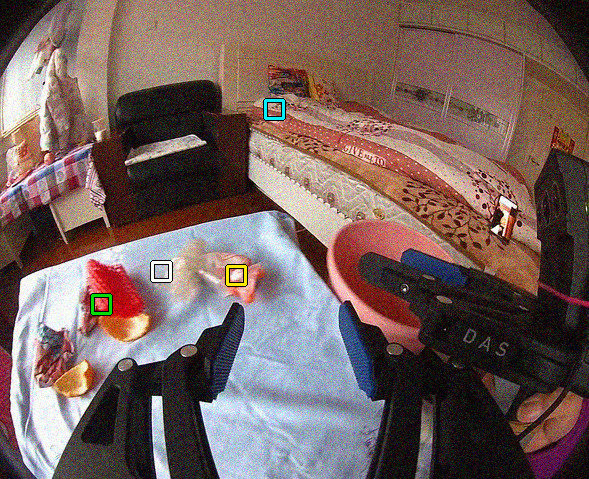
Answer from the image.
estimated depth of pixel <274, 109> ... 115.4 cm
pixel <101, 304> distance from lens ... 17.2 cm
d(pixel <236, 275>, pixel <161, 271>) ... 12.2 cm
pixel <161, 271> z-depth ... 27.9 cm
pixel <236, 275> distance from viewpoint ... 25.4 cm
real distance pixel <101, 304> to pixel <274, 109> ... 132.6 cm
